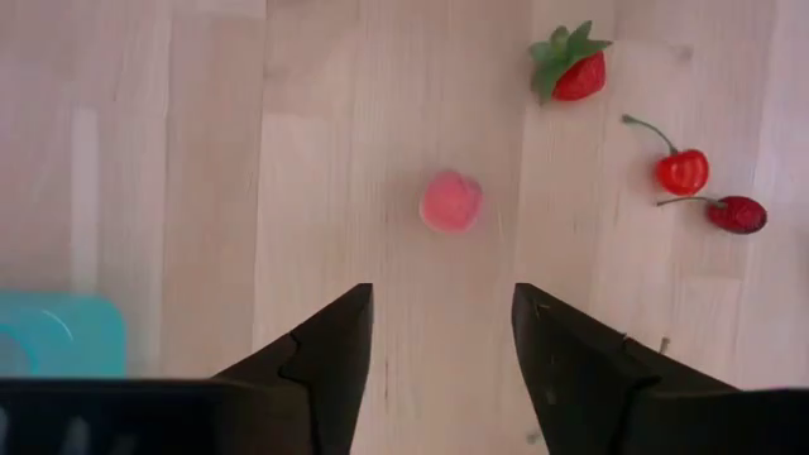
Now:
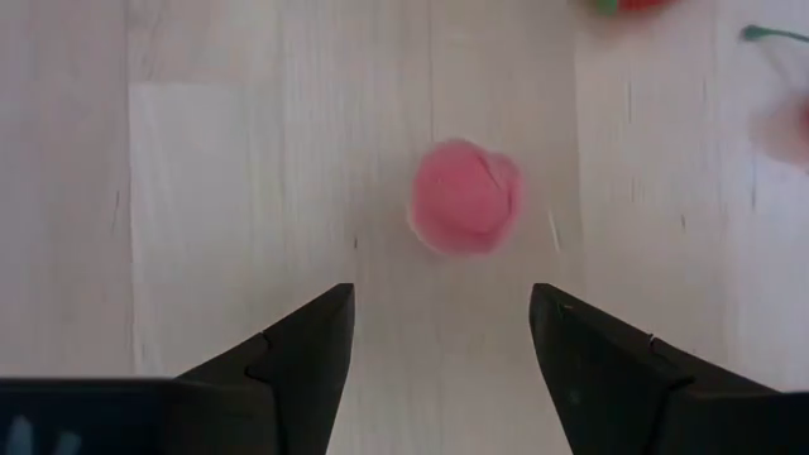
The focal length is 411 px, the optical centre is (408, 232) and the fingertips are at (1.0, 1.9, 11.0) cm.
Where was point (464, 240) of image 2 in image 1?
[448, 224]
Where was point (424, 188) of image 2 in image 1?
[429, 195]
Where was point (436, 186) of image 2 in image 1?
[437, 195]
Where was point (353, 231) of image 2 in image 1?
[386, 214]
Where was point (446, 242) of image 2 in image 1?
[439, 224]
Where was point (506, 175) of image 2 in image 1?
[473, 192]
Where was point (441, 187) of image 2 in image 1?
[439, 196]
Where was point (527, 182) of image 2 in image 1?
[486, 195]
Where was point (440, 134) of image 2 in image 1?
[440, 161]
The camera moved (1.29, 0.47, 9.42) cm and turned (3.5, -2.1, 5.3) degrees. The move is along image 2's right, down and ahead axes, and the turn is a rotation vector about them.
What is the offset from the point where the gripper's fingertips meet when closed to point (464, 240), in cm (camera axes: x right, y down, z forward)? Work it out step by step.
Match in image 1: (448, 224)
Lens distortion: small
Without the rotation = (448, 224) rotated by (-3.5, 2.1, -5.3) degrees = (464, 245)
Shift in y = 245 - 240 = 5 px, too small to triangulate
Depth ~ 11.1 cm
Right of the camera = (x - centre x) * depth / focal length = (464 - 408) * 11.1 / 411 = 1.5 cm
Down from the camera = (y - centre y) * depth / focal length = (240 - 232) * 11.1 / 411 = 0.2 cm
From the fingertips = (right, down, depth) - fingertips = (1.5, 0.2, 11.1) - (1.0, 1.9, 11.0) = (0.5, -1.7, 0.1) cm
Would the fingertips close on that exact spot? maybe
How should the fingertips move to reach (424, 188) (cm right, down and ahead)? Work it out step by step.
Match in image 1: (429, 195)
Lens distortion: small
Without the rotation = (429, 195) rotated by (-3.5, 2.1, -5.3) degrees = (442, 218)
Shift in y = 218 - 188 = 30 px
Pixels from centre = 218 - 232 = -14 px
Depth = (focal length * move down - pixels from centre * move ahead) / shift = (411 * 0.47 - (-14) * 9.42) / 30 = (193.17 - (-131.88)) / 30 = 325.05 / 30 = 10.8 cm
Right of the camera = (x - centre x) * depth / focal length = (424 - 408) * 10.8 / 411 = 0.4 cm
Down from the camera = (y - centre y) * depth / focal length = (188 - 232) * 10.8 / 411 = -1.2 cm
From the fingertips = (right, down, depth) - fingertips = (0.4, -1.2, 10.8) - (1.0, 1.9, 11.0) = (-0.6, -3.1, -0.2) cm
Would the fingertips close on that exact spot? no
